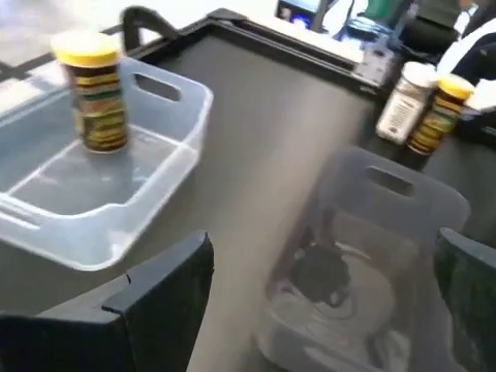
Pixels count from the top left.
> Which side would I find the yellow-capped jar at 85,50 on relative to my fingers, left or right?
The yellow-capped jar at 85,50? left.
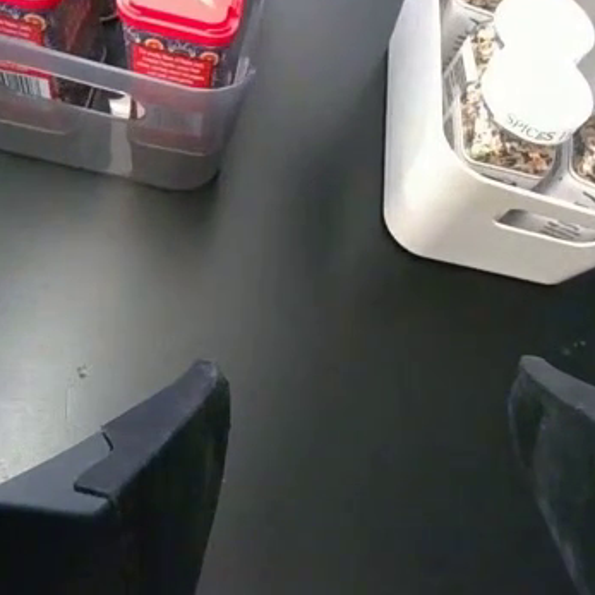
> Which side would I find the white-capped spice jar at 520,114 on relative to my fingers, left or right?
The white-capped spice jar at 520,114? right.
